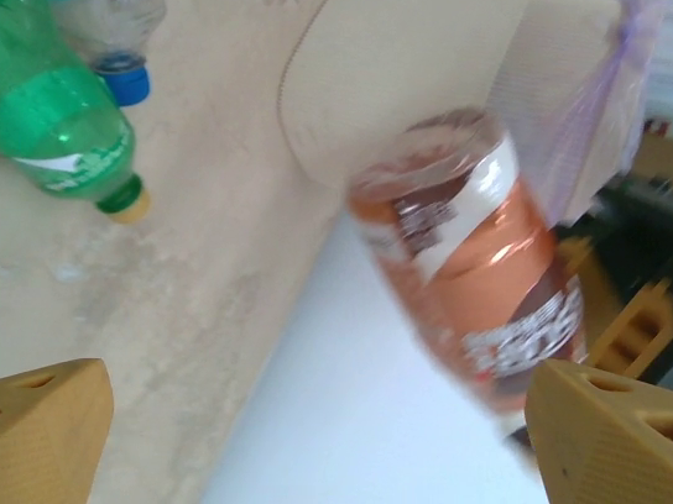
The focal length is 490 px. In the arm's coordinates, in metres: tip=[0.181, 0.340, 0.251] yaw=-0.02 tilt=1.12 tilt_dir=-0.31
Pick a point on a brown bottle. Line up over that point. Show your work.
Brown bottle: at (479, 271)
Spot straight below the gripper: left of the image
Offset right in the image: about 0.066 m
Offset up in the image: about -0.025 m
Image right, in the arm's axes = (cos(yaw), sin(yaw)) = (cos(-0.02), sin(-0.02)) = (1.000, -0.020)
Image up, in the arm's axes = (-sin(yaw), cos(yaw)) = (0.020, 1.000)
Move = offset right * image right + offset up * image up = 0.066 * (1.000, -0.020) + (-0.025) * (0.020, 1.000) = (0.066, -0.026) m
Goal = tip + move = (0.181, 0.340) + (0.066, -0.026) = (0.247, 0.314) m
Length of the move = sqrt(0.066^2 + (-0.026)^2) = 0.071 m
Lined up before moving (within 0.02 m)? 0.071 >= 0.02, so no
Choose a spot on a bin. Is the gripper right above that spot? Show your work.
Bin: at (417, 48)
Spot straight below the gripper: left of the image
Offset right in the image: about 0.385 m
Offset up in the image: about -0.104 m
Image right, in the arm's axes = (cos(yaw), sin(yaw)) = (cos(-0.02), sin(-0.02)) = (1.000, -0.020)
Image up, in the arm's axes = (-sin(yaw), cos(yaw)) = (0.020, 1.000)
Move = offset right * image right + offset up * image up = 0.385 * (1.000, -0.020) + (-0.104) * (0.020, 1.000) = (0.383, -0.112) m
Goal = tip + move = (0.181, 0.340) + (0.383, -0.112) = (0.564, 0.228) m
Length of the move = sqrt(0.383^2 + (-0.112)^2) = 0.399 m
Lined up (within 0.02 m)? 0.399 >= 0.02, so no
